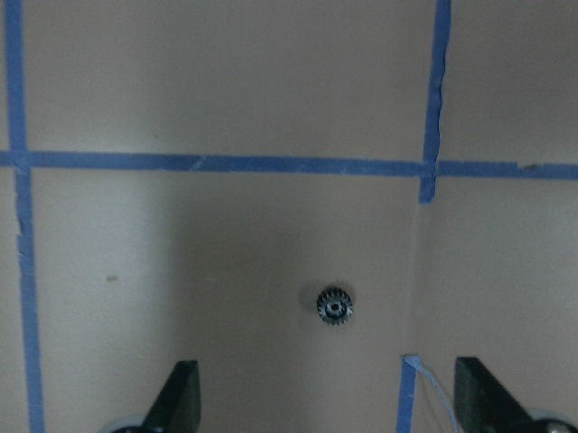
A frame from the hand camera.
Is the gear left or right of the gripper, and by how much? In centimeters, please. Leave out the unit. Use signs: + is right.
1.3
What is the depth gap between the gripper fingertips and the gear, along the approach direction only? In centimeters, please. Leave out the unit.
8.4
